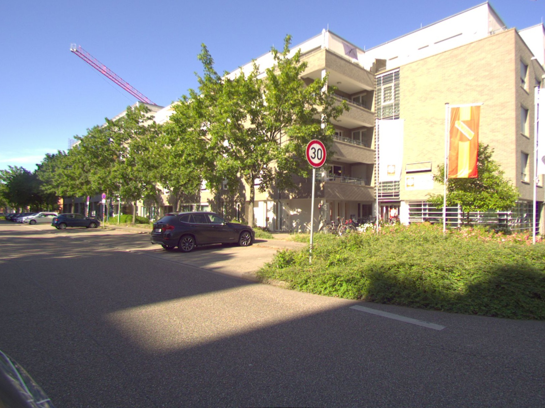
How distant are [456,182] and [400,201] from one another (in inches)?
373

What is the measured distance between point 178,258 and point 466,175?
11929 mm

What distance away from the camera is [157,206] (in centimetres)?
4314

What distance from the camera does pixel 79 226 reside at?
32877mm

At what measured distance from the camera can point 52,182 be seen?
4502 cm

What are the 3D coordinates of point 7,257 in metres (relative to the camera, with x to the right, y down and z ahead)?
(-9.19, 1.80, 12.16)

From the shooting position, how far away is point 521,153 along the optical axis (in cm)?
2055

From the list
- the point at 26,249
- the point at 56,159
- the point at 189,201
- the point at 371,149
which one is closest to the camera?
the point at 26,249

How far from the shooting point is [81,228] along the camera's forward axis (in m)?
33.2

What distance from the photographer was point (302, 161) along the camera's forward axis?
20.4 meters

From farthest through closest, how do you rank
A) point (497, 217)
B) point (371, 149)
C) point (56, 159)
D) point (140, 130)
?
point (56, 159), point (140, 130), point (371, 149), point (497, 217)

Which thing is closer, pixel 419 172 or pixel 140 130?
pixel 419 172

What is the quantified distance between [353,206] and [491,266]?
22.6 metres

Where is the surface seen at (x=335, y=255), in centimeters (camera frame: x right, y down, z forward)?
(148, 119, 800)

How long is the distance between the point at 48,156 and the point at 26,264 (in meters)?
50.4

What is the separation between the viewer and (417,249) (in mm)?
7193

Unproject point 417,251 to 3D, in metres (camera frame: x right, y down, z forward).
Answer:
(3.00, 0.94, 6.92)

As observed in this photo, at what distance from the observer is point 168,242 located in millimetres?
12629

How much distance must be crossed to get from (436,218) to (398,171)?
8.27m

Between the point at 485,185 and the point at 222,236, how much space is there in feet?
41.7

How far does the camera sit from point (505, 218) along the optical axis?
780 inches

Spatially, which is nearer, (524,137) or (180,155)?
(180,155)

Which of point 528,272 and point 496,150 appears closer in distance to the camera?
point 528,272
